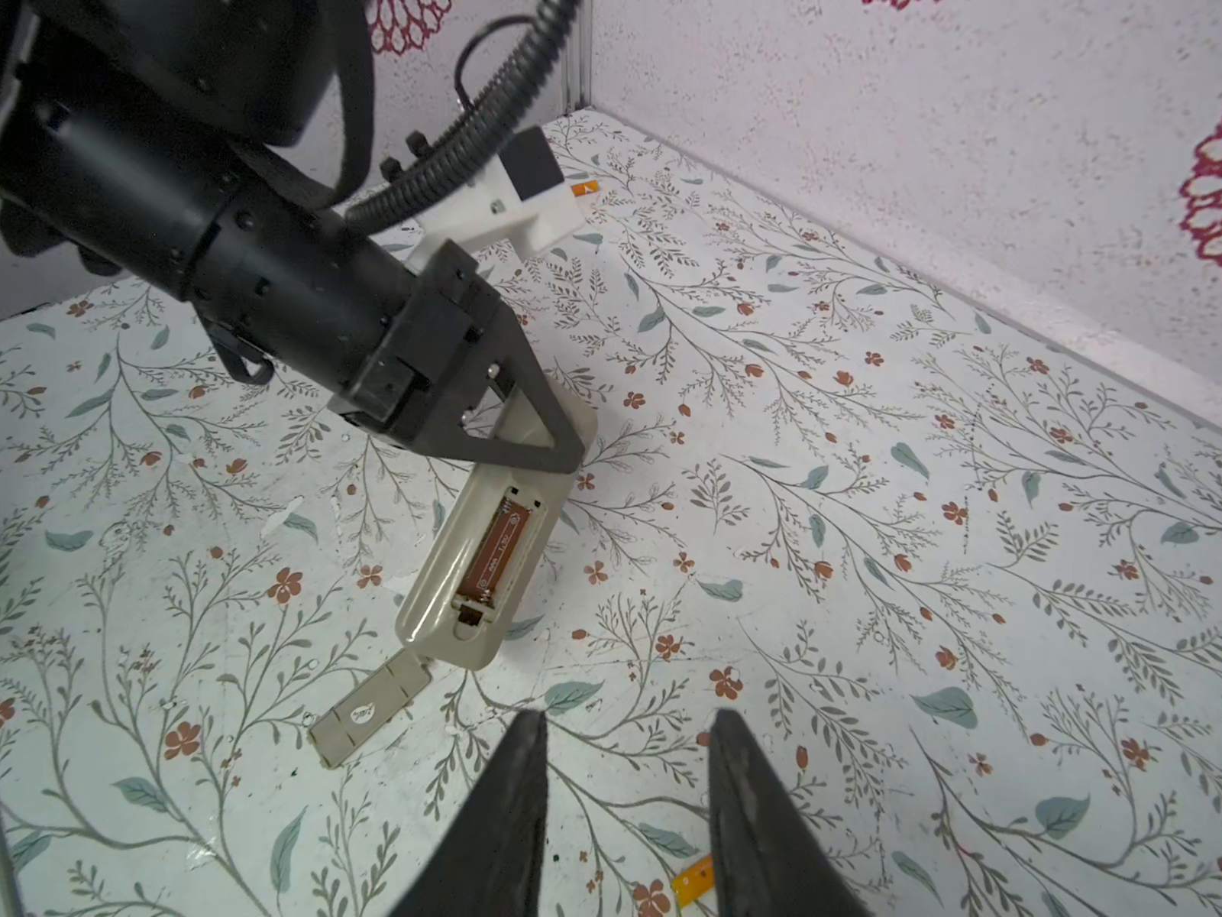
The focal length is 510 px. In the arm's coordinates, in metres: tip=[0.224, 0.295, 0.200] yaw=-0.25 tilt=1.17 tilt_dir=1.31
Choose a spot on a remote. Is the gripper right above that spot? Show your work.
Remote: pixel (448, 610)
Going straight down, the gripper lands at: (614, 840)
Error right in the image ≈ -0.073 m
Error up in the image ≈ 0.070 m
Image right, in the arm's axes = (cos(yaw), sin(yaw)) = (cos(-0.25), sin(-0.25)) = (0.969, -0.247)
Image up, in the arm's axes = (-sin(yaw), cos(yaw)) = (0.247, 0.969)
Move = error right × image right + error up × image up = -0.073 × (0.969, -0.247) + 0.070 × (0.247, 0.969) = (-0.053, 0.086) m
Goal = tip + move = (0.224, 0.295) + (-0.053, 0.086) = (0.171, 0.381) m
Length of the move = √((-0.053)² + 0.086²) = 0.101 m
Lined up (within 0.02 m)? 0.101 ≥ 0.02, so no
